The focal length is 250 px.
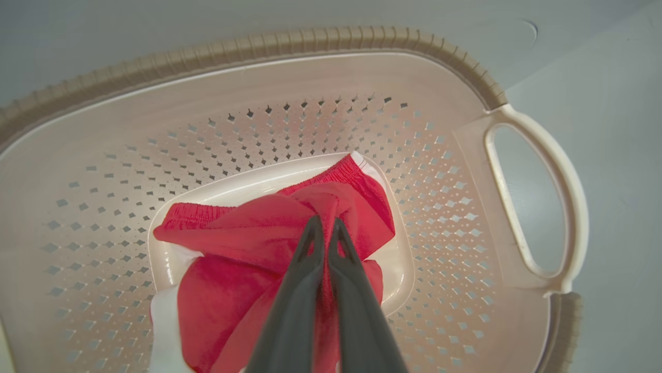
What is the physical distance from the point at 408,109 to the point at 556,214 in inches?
11.60

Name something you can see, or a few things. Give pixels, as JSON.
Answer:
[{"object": "red garment", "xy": [232, 243]}, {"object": "basket", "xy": [258, 47]}]

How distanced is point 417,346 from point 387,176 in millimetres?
124

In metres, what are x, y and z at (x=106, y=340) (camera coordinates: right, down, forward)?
(-0.150, 0.108, 0.162)

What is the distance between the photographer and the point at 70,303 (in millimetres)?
147

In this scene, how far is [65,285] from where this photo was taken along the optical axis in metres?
0.147

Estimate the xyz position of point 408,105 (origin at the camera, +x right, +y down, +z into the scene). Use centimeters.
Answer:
(5.1, -4.8, 16.3)

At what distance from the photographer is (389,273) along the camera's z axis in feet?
0.744

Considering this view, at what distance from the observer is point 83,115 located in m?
0.113

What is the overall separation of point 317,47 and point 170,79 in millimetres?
70

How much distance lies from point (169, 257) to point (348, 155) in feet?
0.537

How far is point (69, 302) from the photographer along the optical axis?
147 mm

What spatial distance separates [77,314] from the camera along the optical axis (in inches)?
5.91

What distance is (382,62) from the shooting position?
140mm

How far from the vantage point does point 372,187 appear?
20.3 cm
